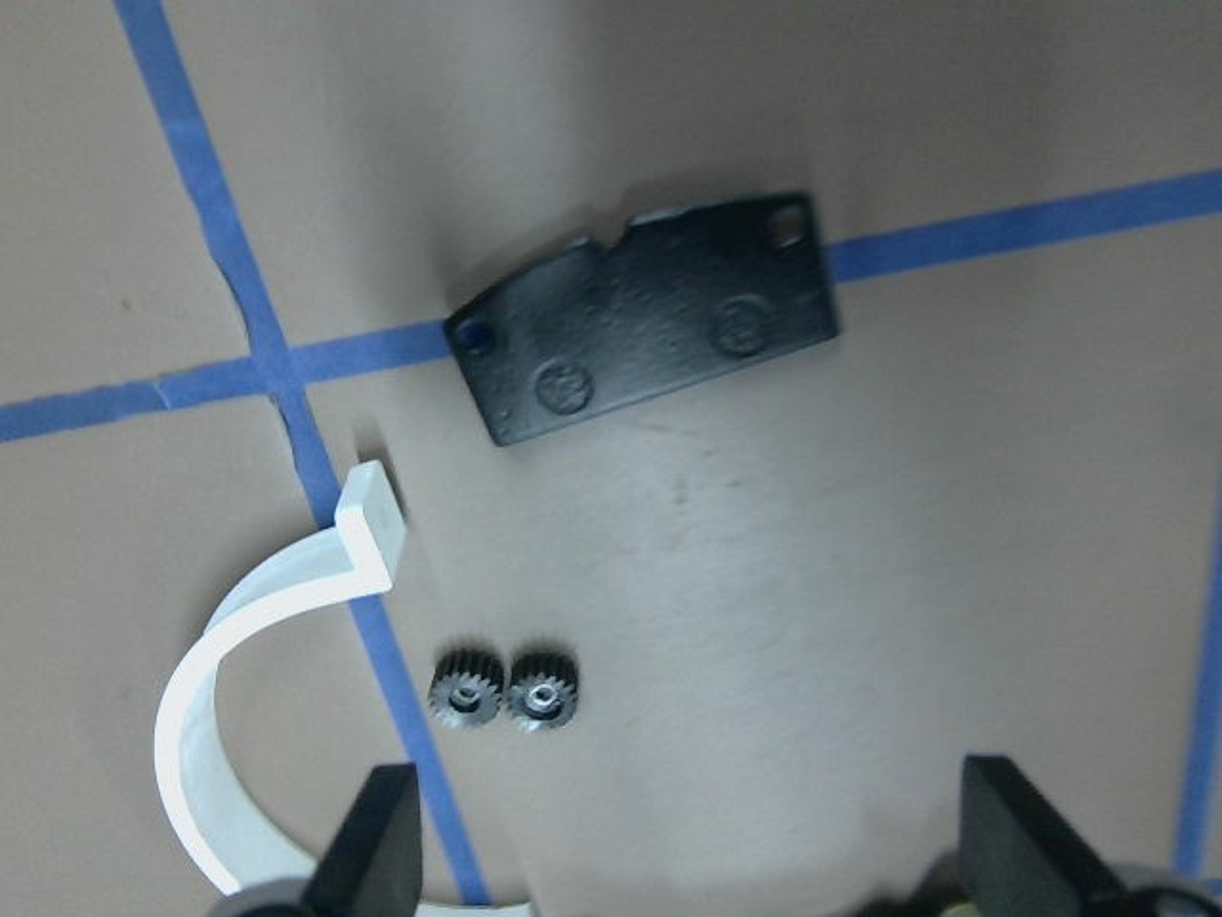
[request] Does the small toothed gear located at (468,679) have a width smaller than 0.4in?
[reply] no
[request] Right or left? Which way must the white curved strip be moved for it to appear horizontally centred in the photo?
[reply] right
